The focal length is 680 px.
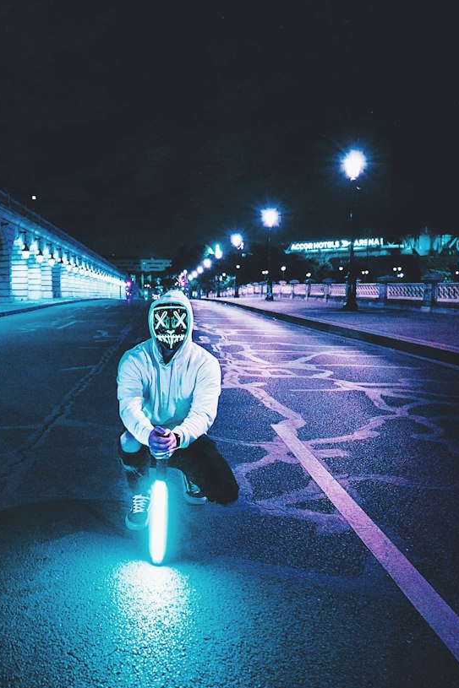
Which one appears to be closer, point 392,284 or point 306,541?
point 306,541

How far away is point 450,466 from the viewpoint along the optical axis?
639 centimetres

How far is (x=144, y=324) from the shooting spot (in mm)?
28242

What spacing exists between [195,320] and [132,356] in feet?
94.6

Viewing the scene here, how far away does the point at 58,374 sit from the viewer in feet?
41.5

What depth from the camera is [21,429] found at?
7592mm

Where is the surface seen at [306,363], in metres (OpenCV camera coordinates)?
(1.56, 0.40, 14.37)

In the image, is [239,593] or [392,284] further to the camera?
[392,284]

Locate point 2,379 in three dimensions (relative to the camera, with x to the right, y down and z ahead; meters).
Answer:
(-3.99, 0.63, 11.72)

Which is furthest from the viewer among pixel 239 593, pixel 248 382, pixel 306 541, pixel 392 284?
pixel 392 284

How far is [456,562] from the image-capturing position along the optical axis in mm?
4071

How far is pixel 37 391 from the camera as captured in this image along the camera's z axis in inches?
414

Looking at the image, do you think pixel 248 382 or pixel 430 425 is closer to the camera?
pixel 430 425

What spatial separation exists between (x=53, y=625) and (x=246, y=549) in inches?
54.3

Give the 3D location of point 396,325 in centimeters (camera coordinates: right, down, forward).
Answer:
(576, -66, 2466)

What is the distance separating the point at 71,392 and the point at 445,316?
2407 cm

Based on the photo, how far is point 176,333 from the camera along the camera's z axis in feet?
13.9

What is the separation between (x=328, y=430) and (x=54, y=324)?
2325 cm

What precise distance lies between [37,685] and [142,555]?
1430 millimetres

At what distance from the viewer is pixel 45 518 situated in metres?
4.58

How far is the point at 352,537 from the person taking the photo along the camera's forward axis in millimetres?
4431

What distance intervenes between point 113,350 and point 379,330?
8633 mm

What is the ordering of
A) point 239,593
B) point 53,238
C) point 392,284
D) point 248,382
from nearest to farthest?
1. point 239,593
2. point 248,382
3. point 392,284
4. point 53,238
